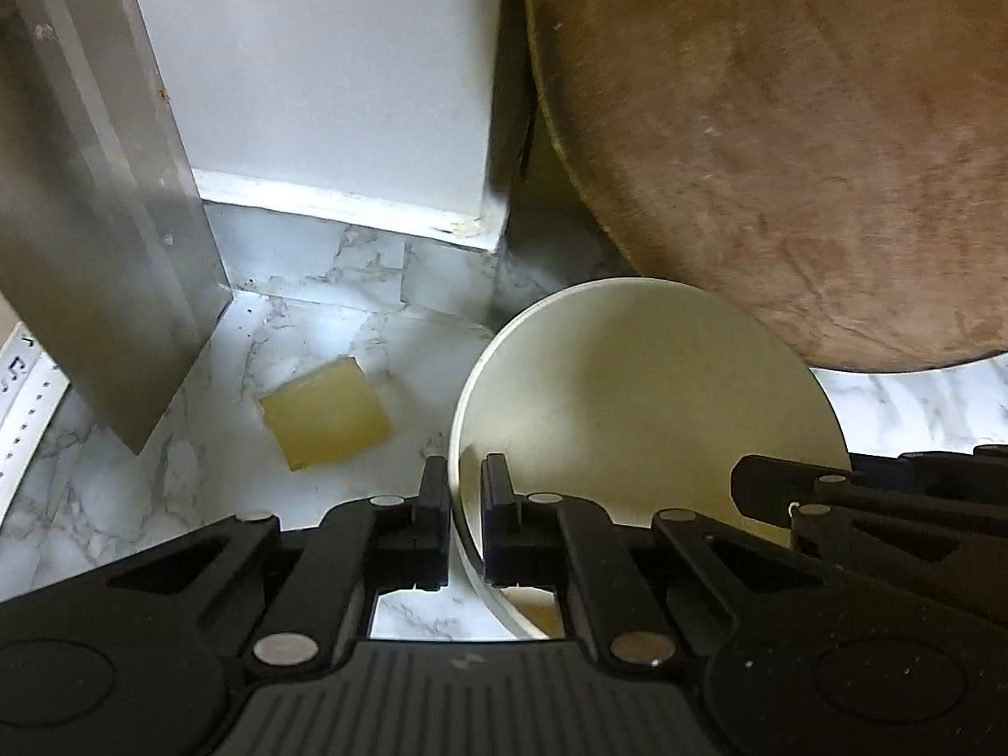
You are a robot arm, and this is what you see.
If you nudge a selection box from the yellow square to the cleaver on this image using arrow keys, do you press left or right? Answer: left
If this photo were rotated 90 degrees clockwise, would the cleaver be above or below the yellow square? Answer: above
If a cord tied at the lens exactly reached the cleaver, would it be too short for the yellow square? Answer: yes
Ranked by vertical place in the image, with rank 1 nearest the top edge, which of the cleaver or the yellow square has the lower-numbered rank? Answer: the cleaver
